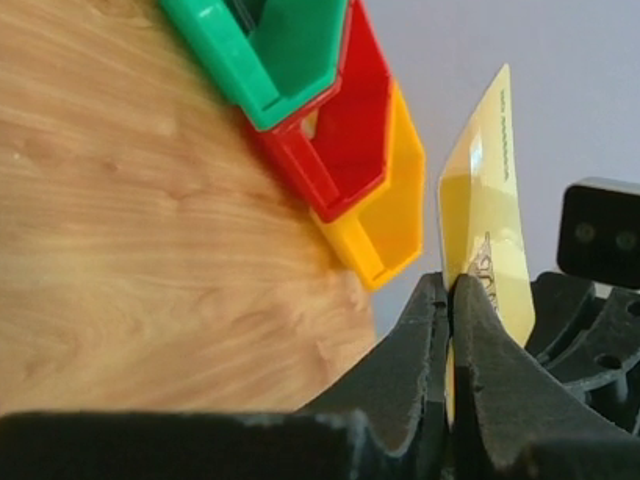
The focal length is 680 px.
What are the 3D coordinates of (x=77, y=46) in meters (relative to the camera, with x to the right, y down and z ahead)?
(-0.127, -0.104, 0.388)

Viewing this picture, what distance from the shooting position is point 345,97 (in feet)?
2.231

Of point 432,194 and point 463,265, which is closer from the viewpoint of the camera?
point 463,265

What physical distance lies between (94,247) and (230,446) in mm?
363

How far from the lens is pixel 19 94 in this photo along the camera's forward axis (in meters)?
0.347

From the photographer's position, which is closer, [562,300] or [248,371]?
[562,300]

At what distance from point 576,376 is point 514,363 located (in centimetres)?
12.3

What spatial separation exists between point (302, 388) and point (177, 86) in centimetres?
26.4

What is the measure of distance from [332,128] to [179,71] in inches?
8.47

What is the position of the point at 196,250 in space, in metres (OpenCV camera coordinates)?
(-0.077, 0.007, 0.464)

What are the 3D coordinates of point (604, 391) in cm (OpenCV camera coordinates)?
(9.0, 4.9, 20.4)

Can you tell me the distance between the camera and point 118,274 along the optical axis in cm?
39.4

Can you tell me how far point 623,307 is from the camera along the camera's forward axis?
23.0 centimetres

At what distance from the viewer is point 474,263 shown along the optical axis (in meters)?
0.143

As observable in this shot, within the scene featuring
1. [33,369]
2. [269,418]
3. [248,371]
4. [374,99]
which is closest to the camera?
[269,418]

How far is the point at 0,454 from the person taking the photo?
0.036 m

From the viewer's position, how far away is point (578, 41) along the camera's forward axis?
0.730 metres

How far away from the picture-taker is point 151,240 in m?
0.423

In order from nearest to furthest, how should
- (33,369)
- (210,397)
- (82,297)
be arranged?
(33,369) → (82,297) → (210,397)

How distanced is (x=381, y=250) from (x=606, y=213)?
43.9 cm

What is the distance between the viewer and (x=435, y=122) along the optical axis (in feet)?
2.600

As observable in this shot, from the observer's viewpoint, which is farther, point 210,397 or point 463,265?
point 210,397

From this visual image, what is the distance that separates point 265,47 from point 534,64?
1.146 feet
